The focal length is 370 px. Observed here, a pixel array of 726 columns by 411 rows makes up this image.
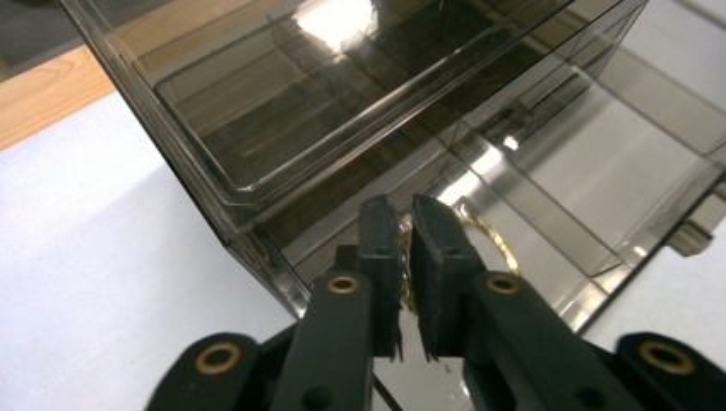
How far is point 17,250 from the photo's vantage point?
20.1 cm

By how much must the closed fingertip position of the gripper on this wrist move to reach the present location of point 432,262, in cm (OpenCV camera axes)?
(0.5, 0.5, -3.5)

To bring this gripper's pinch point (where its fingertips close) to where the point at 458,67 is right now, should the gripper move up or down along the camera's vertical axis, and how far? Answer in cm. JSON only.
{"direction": "up", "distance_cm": 5.0}

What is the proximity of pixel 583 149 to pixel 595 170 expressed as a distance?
0.015 metres

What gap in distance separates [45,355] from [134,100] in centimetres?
14.9

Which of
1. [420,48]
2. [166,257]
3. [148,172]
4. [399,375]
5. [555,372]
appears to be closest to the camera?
[555,372]

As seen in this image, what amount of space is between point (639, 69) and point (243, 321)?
299mm

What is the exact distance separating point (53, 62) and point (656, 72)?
1.478 feet

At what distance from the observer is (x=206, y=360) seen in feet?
0.188

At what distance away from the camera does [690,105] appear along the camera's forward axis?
0.778ft

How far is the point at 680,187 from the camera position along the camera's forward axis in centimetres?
21.0

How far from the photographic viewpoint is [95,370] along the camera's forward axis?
6.80 inches

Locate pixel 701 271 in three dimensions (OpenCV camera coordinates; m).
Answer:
(0.172, 0.033, 0.188)

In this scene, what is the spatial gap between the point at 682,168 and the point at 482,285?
0.728 feet

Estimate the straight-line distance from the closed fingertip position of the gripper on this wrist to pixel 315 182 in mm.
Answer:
30

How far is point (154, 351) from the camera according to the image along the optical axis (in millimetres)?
176

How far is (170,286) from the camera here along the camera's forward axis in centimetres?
19.0

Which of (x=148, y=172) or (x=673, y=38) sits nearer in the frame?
(x=148, y=172)

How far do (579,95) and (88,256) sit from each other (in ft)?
1.022

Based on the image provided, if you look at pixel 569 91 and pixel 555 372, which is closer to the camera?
pixel 555 372

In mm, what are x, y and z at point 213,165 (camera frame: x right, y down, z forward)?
(-40, -11, 98)

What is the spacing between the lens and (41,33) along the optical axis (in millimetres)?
1269

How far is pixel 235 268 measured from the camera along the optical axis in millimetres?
194

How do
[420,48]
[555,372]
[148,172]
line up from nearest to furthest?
[555,372] < [148,172] < [420,48]

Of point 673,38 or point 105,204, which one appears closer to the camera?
point 105,204

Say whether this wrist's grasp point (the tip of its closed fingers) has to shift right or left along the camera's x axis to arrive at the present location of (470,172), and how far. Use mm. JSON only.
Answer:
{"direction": "right", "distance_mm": 53}

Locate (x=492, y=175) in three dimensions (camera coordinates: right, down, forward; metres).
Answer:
(0.075, -0.018, 0.217)
